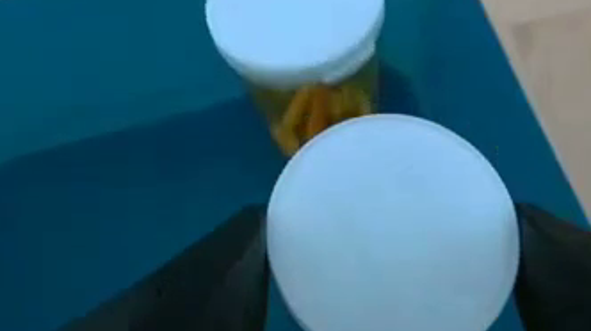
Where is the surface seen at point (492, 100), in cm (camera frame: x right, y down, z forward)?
(4.6, -1.5, 13.1)

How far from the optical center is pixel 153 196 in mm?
202

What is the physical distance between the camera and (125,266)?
193 mm

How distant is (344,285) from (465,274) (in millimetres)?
20

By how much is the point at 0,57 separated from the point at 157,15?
0.048 m

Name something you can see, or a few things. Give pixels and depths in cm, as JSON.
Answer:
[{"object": "white cap", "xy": [394, 232], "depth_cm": 9.9}]

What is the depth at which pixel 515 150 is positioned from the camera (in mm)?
123

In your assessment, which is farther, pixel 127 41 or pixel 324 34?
pixel 127 41

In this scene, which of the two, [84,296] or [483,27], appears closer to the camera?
[483,27]

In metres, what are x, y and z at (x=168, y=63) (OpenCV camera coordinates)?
(-0.041, -0.034, 0.189)

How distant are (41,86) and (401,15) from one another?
4.61 inches

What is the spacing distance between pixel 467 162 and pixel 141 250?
0.126 m

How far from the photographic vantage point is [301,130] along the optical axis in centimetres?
16.2

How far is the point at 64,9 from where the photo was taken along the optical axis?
163mm

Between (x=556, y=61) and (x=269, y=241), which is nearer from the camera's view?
(x=269, y=241)

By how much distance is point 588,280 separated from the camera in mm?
75

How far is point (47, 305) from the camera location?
0.630 feet

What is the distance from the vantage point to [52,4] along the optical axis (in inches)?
6.31
